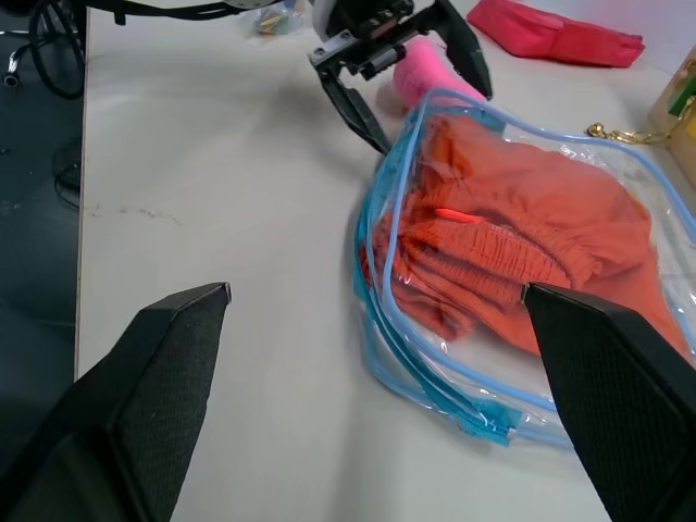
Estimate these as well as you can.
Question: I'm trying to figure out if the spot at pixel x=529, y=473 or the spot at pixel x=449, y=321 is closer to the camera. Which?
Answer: The spot at pixel x=529, y=473.

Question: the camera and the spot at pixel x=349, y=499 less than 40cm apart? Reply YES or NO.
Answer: YES.

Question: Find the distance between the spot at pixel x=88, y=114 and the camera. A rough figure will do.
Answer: Roughly 33cm.

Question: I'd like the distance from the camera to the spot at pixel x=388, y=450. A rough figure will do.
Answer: Roughly 18cm.

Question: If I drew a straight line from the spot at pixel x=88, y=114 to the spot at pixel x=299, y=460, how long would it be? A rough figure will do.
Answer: Roughly 30cm.

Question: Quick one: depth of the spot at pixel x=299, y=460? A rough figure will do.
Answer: Roughly 17cm.

